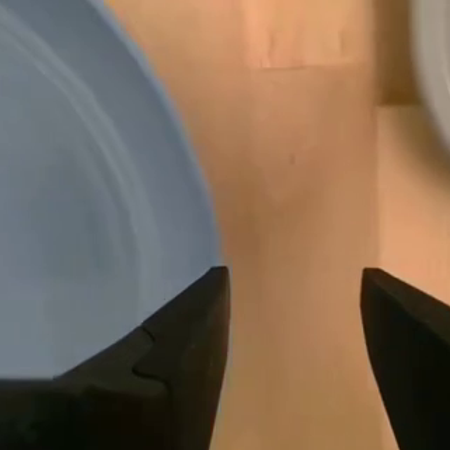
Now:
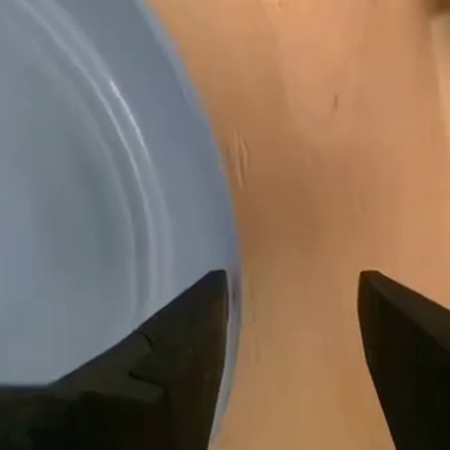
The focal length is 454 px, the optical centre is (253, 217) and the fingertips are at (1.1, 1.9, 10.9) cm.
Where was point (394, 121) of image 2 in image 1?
[338, 184]
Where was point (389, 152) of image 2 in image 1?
[329, 208]
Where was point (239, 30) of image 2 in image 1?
[223, 84]
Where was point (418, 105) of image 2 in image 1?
[358, 175]
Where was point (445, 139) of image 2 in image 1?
[375, 205]
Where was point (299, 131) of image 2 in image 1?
[259, 179]
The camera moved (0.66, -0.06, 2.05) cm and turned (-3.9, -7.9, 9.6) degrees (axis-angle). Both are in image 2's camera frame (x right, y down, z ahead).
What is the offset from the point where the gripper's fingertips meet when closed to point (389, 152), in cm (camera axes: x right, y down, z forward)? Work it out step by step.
Match in image 1: (329, 208)
Lens distortion: small
Corrected for the turn = (329, 208) rotated by (3.9, 7.9, -9.6) degrees = (390, 158)
Parallax in y = 158 − 152 = 6 px, too small to triangulate
Estimated depth ≈ 14.0 cm
Right of the camera = (x − centre x) × depth / focal length = (389 − 253) × 14.0 / 454 = 4.2 cm
Down from the camera = (y − centre y) × depth / focal length = (152 − 217) × 14.0 / 454 = -2.0 cm
From the fingertips = (right, down, depth) − fingertips = (4.2, -2.0, 14.0) − (1.1, 1.9, 10.9) = (3.1, -3.9, 3.1) cm
Between the fingers? no
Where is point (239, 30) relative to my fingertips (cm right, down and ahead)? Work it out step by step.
Match in image 1: (223, 84)
Lens distortion: small
Corrected for the turn = (223, 84) rotated by (3.9, 7.9, -9.6) degrees = (261, 52)
Parallax in x = 261 − 239 = 22 px
Pixels from centre = 261 − 253 = 8 px
Depth = (focal length × move right − pixels from centre × move ahead) / parallax = (454 × 0.66 − 8 × 2.05) / 22 = (299.64 − 16.4) / 22 = 283.24 / 22 = 12.9 cm
Right of the camera = (x − centre x) × depth / focal length = (239 − 253) × 12.9 / 454 = -0.4 cm
Down from the camera = (y − centre y) × depth / focal length = (30 − 217) × 12.9 / 454 = -5.3 cm
From the fingertips = (right, down, depth) − fingertips = (-0.4, -5.3, 12.9) − (1.1, 1.9, 10.9) = (-1.5, -7.2, 2.0) cm
Between the fingers? no
